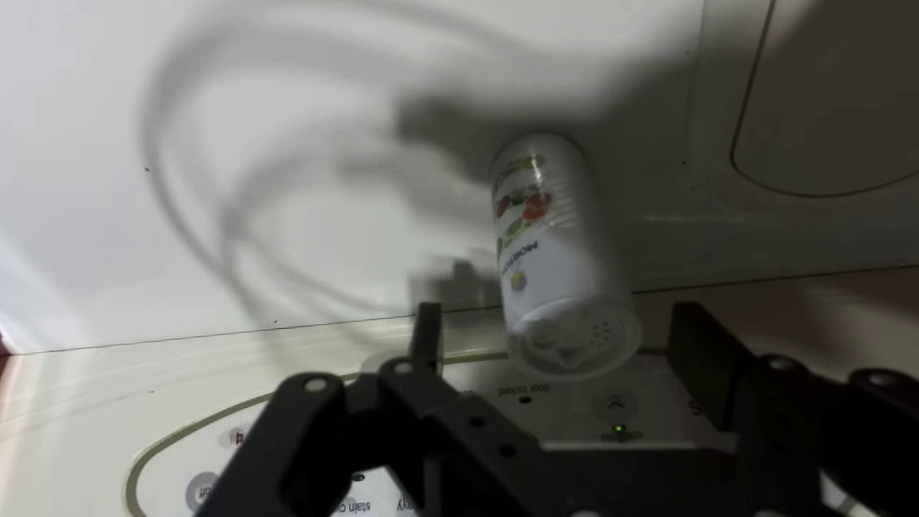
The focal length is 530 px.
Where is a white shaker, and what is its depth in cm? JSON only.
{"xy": [551, 251], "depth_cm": 16.2}
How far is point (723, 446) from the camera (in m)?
0.23
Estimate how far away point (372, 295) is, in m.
0.27
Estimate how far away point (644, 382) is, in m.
0.25
